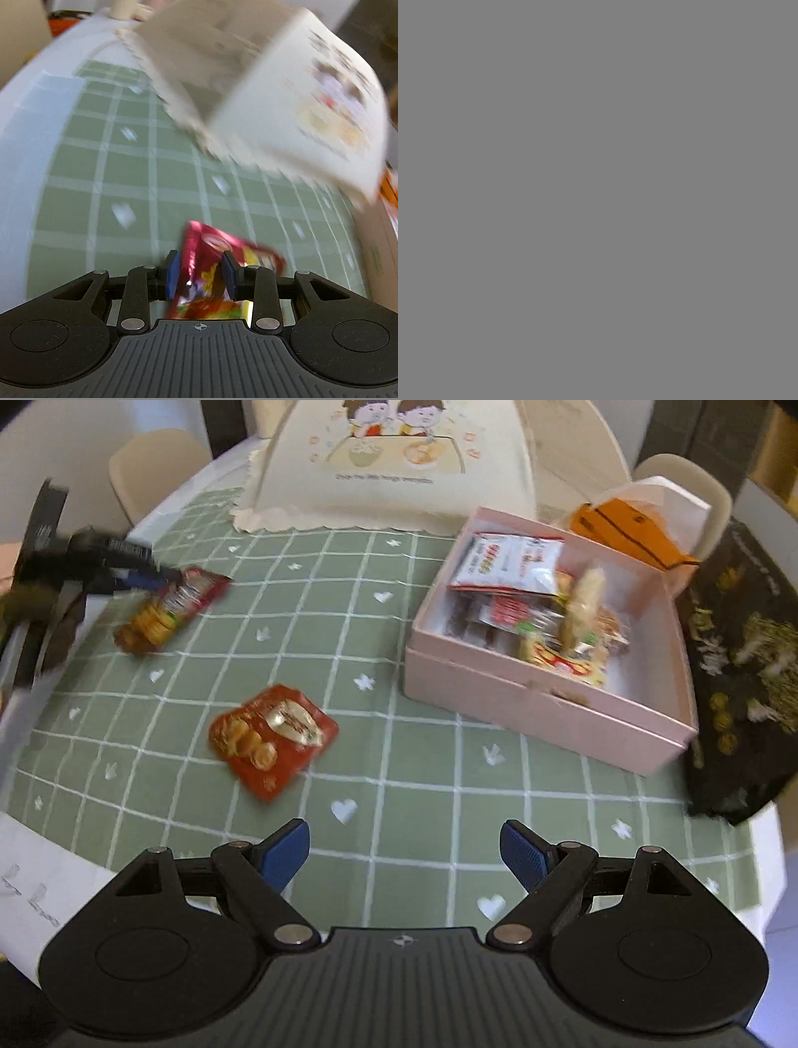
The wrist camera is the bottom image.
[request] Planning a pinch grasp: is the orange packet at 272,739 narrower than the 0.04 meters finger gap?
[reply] No.
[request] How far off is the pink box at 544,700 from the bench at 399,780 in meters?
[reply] Approx. 0.104 meters.
